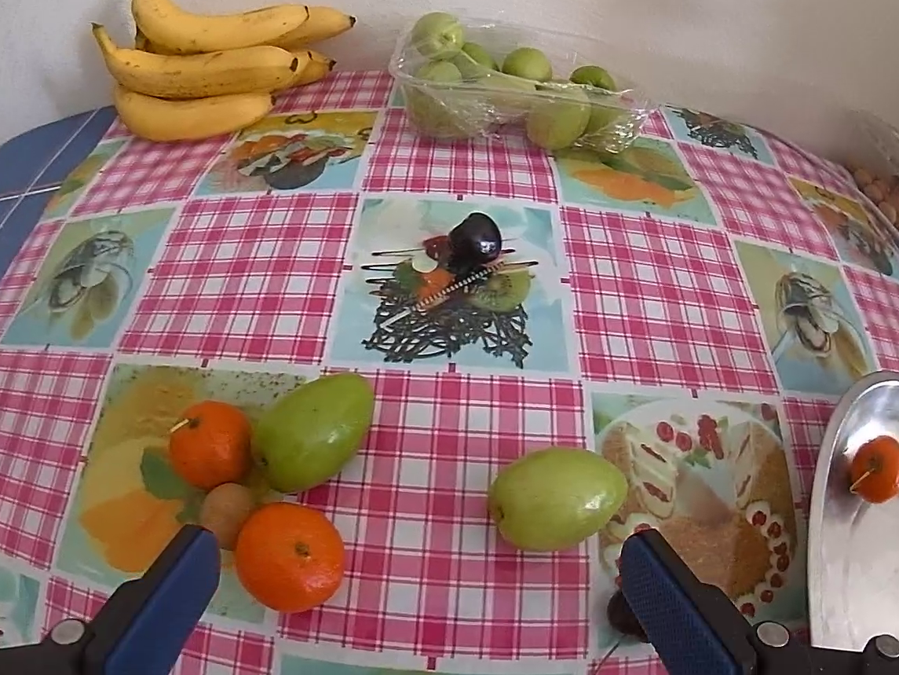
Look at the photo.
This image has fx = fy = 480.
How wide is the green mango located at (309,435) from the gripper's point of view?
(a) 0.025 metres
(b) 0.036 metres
(b)
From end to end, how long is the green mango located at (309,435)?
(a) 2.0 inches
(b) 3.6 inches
(a)
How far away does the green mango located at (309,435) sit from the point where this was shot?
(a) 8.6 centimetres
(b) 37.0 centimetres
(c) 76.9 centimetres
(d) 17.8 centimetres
(d)
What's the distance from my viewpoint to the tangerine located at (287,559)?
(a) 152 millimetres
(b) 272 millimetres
(a)
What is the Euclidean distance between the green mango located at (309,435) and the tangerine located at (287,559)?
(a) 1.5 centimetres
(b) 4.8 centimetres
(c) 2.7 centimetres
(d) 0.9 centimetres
(b)
